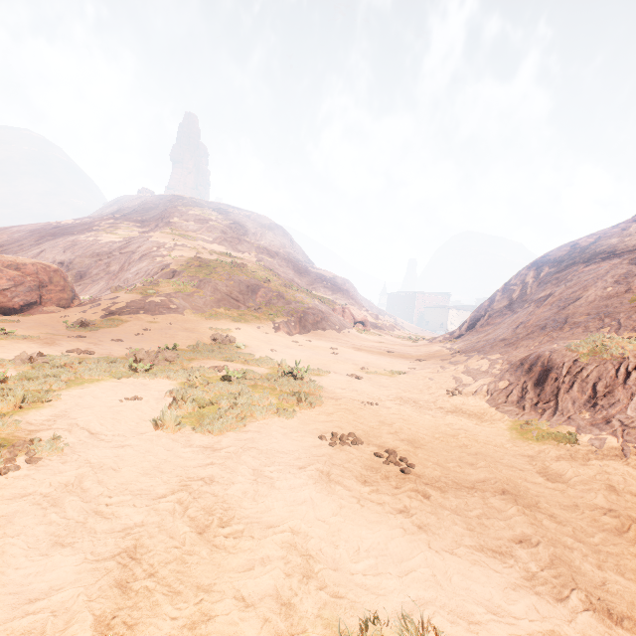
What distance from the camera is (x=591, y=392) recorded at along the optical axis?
24.6 ft

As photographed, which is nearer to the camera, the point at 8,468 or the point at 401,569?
the point at 401,569

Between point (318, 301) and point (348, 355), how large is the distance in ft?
64.0

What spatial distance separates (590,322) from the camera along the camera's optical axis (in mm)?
11508

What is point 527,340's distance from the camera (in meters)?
13.6

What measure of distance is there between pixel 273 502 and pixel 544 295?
23970 mm

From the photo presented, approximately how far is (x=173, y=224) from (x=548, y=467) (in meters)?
59.2

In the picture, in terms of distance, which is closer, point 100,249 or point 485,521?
point 485,521

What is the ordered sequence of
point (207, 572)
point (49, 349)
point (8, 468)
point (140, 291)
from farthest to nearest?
point (140, 291), point (49, 349), point (8, 468), point (207, 572)

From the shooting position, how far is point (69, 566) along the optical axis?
2672 mm

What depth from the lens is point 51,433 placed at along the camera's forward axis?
498cm

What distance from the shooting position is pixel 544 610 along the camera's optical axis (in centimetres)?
281

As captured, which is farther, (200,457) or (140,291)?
(140,291)

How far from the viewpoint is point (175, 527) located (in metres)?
3.30

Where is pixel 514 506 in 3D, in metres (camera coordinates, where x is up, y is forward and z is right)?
(-2.61, 4.41, 2.72)

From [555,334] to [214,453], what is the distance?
1315 cm

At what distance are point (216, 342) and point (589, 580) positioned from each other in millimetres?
15330

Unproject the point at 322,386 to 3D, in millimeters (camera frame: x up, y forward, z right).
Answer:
(-2209, 10320, 145)

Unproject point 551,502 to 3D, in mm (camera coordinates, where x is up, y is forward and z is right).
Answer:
(-2697, 4652, 3409)

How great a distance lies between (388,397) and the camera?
9945 mm

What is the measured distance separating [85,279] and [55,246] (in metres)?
11.9

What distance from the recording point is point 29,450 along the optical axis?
4.34 m

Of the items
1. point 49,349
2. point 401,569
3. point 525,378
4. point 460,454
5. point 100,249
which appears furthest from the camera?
point 100,249
